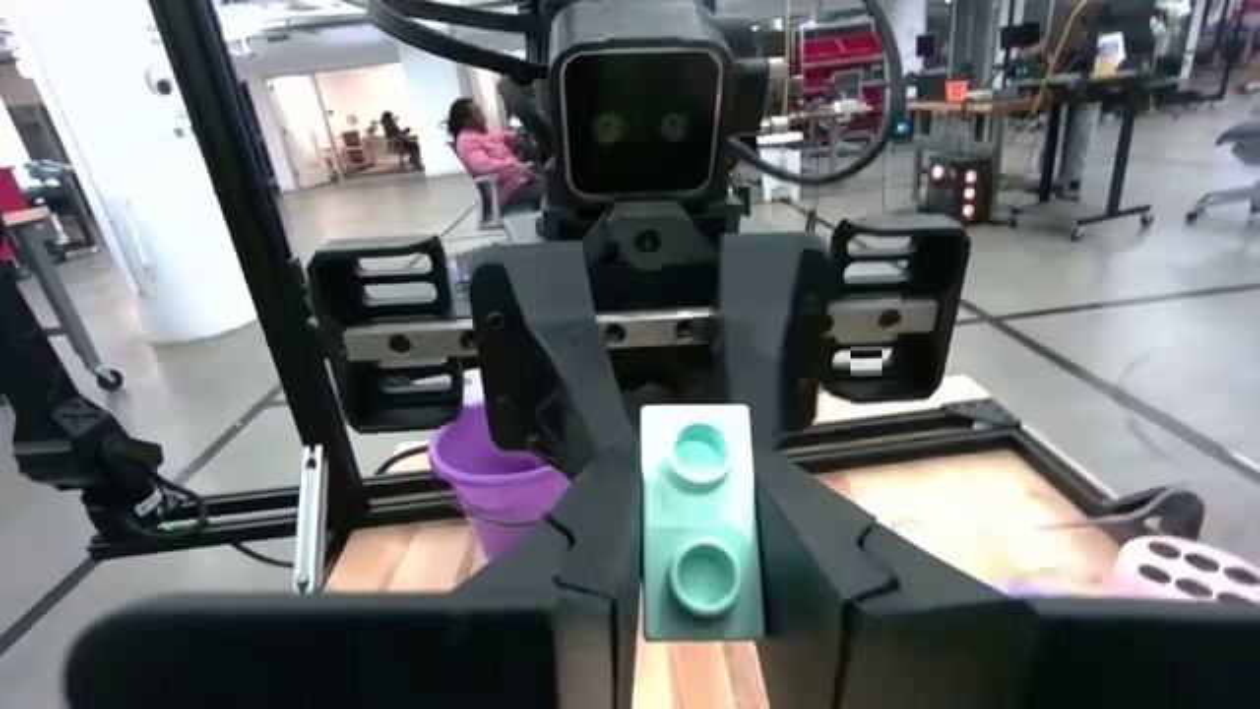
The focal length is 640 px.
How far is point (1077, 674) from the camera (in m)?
0.04
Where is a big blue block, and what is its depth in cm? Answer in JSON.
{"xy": [701, 554], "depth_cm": 8.6}
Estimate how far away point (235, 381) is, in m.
3.27
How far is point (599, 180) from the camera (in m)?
0.19
